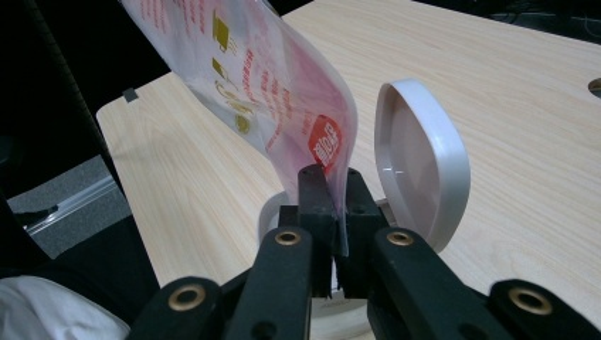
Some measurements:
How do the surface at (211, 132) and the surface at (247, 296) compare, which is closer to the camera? the surface at (247, 296)
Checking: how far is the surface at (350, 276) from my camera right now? 7.8 cm
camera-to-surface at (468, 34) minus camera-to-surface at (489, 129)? 13.1 cm
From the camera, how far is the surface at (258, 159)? 38.3 cm
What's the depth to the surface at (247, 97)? 16.7 cm
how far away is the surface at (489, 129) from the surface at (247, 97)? 29.8 cm
